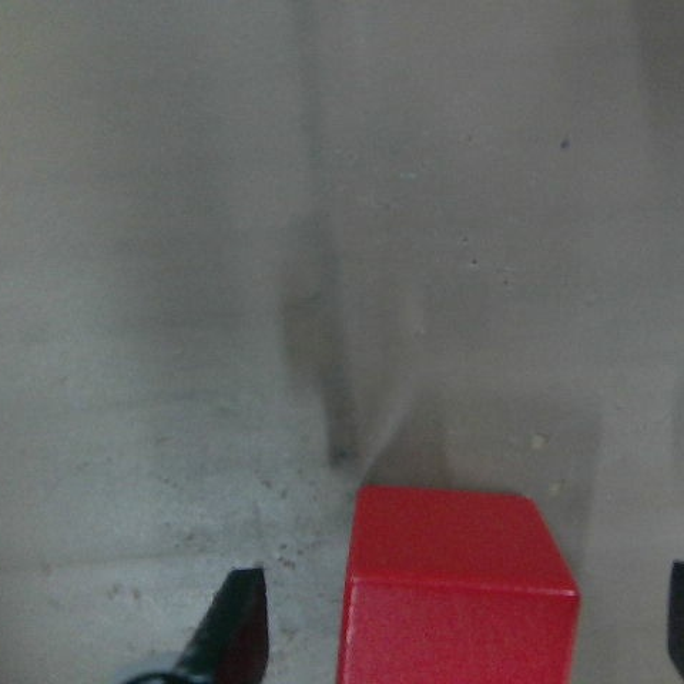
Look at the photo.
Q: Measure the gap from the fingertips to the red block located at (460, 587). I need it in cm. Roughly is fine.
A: The red block located at (460, 587) lies roughly 2 centimeters from the fingertips.
